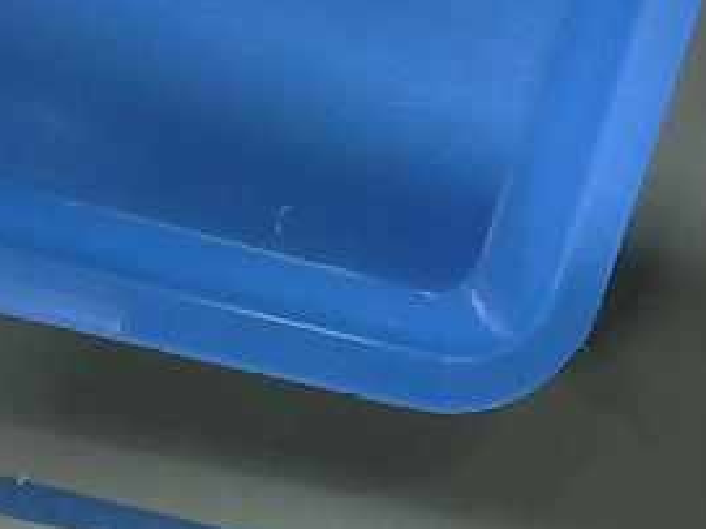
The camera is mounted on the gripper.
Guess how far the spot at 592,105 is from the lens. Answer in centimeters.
29.9
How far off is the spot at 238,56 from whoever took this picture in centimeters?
30.0
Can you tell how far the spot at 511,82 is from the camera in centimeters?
31.4
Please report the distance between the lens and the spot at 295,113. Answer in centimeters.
30.6
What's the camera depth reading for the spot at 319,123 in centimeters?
30.7
